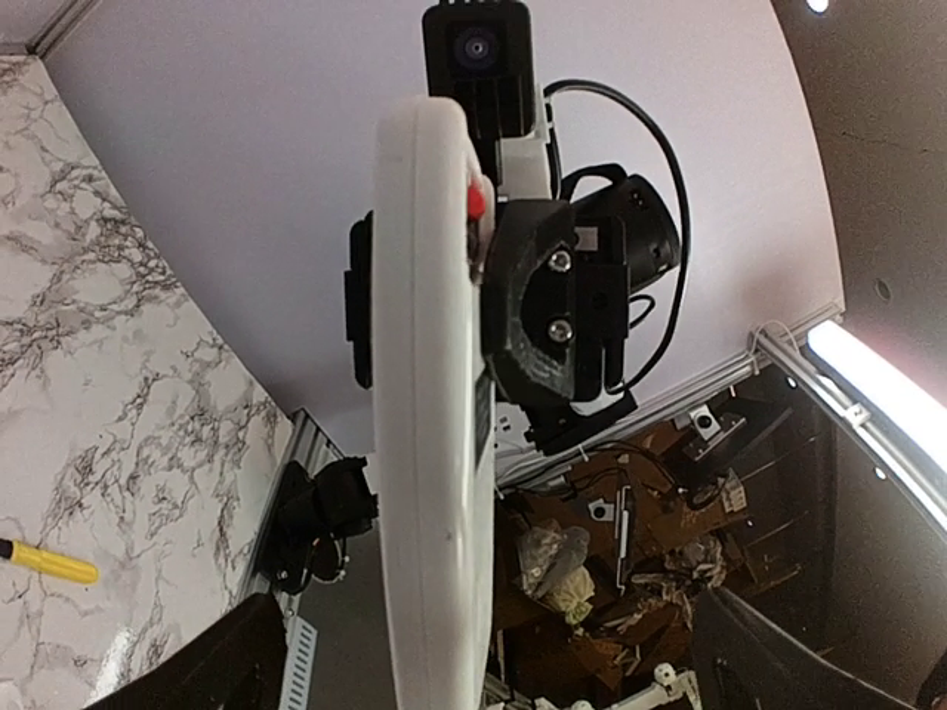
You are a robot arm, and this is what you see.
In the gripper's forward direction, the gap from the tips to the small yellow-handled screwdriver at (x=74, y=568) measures 5 inches.
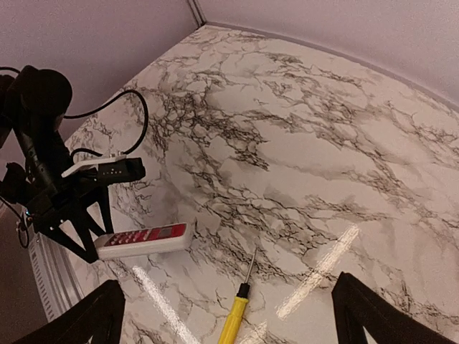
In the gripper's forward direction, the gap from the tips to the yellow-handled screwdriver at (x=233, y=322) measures 4 inches.
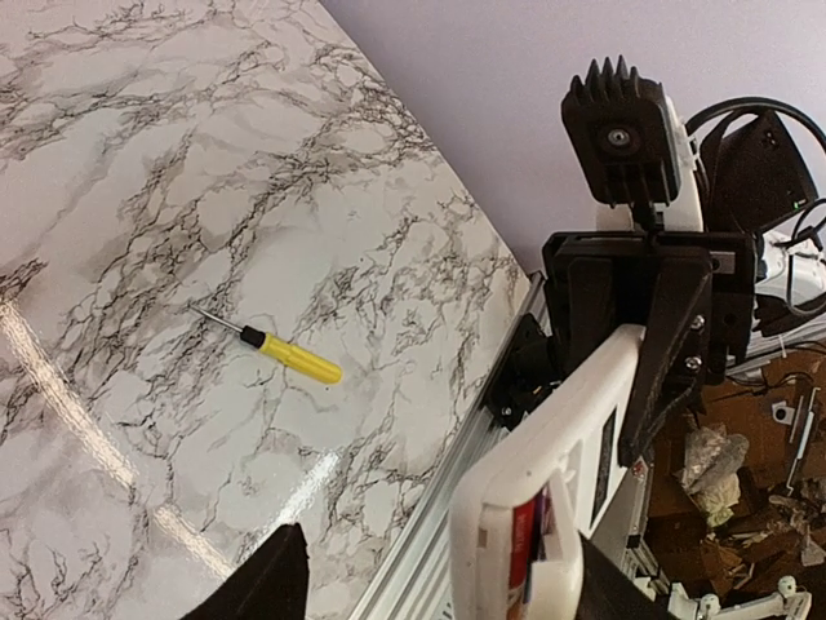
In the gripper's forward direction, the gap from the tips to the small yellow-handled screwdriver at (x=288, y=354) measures 10 inches.
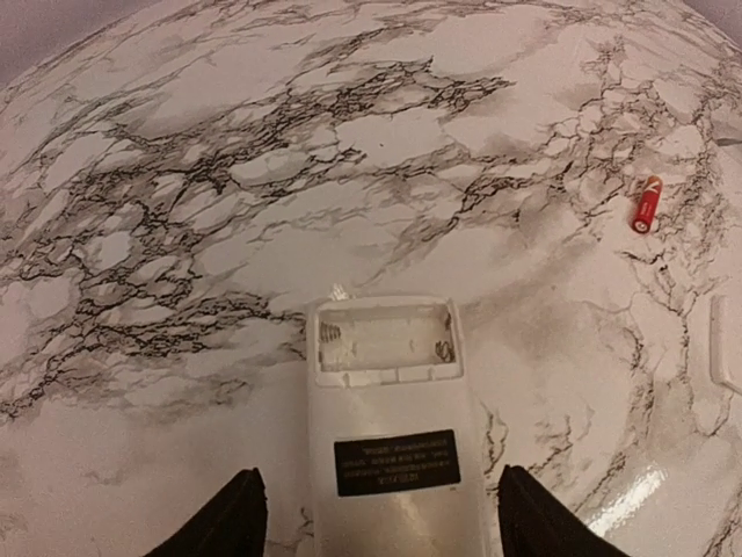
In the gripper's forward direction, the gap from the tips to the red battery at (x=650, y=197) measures 4 inches.
